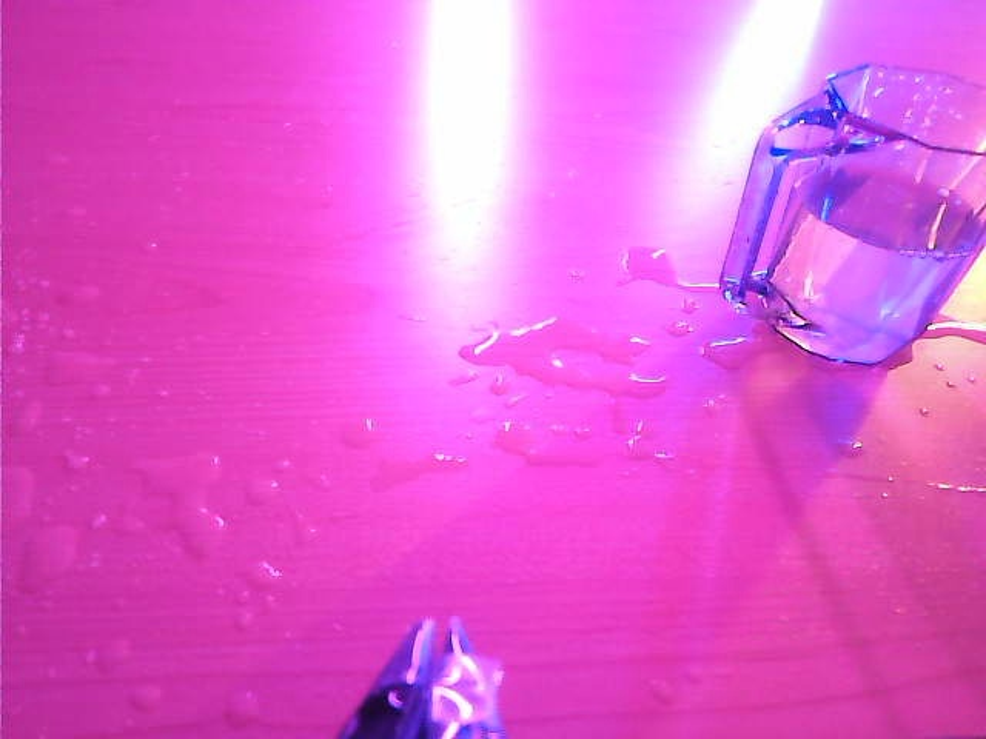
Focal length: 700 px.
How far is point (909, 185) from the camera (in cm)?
24.6
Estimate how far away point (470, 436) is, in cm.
26.4
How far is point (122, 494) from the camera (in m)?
0.23
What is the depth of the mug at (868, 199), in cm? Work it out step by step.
Real size ~ 12.1 cm
Edge pixels: (826, 357), (904, 69)
Size in pixels = sqrt((904 - 826)**2 + (357 - 69)**2) = 298 px
Depth = focal length * real size / size in pixels = 700 * 12.1 / 298 = 28.4 cm
